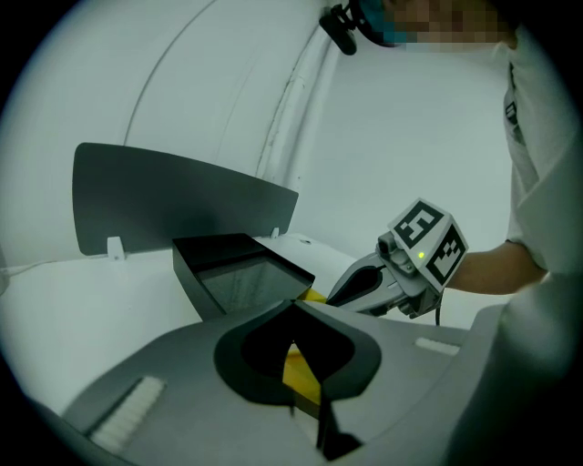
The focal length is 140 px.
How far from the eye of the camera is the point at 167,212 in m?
0.272

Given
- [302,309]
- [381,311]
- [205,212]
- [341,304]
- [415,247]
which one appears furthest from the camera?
[205,212]

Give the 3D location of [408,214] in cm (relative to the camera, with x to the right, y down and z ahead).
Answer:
(15.0, -2.4, 14.6)

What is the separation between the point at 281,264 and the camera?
1.084 ft

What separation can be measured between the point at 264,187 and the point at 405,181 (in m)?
0.764

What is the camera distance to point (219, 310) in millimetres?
140

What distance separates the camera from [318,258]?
61.6 centimetres

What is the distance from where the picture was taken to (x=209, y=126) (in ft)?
1.172

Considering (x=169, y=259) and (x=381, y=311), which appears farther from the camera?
(x=169, y=259)

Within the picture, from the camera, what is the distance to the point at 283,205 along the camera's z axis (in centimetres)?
65.8

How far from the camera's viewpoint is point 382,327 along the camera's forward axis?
0.169ft

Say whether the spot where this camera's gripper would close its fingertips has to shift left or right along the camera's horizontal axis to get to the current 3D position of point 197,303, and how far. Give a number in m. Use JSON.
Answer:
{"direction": "left", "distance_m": 0.163}

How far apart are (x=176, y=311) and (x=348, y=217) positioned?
2.804ft

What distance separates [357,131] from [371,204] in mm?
472

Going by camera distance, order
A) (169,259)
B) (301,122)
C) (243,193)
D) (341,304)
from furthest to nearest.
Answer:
(301,122) > (243,193) > (169,259) > (341,304)

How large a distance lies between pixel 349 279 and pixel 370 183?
0.729 m

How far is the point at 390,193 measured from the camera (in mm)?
670

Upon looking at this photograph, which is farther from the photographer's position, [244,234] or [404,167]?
[404,167]

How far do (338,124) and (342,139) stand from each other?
12.6 centimetres

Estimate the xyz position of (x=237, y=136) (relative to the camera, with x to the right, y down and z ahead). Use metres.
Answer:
(-0.216, -0.382, 0.455)

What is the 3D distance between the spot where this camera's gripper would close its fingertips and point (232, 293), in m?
0.139

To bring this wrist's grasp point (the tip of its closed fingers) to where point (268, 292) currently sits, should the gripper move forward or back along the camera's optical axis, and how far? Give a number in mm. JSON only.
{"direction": "forward", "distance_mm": 114}

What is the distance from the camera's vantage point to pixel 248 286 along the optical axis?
0.732 ft

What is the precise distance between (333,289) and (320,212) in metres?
0.721

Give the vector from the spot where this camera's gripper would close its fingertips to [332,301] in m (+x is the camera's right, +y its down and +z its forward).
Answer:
(0.051, 0.046, 0.072)

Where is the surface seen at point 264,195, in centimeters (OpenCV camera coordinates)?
(-11.0, -14.9, 52.9)

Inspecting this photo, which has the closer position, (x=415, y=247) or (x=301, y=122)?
(x=415, y=247)
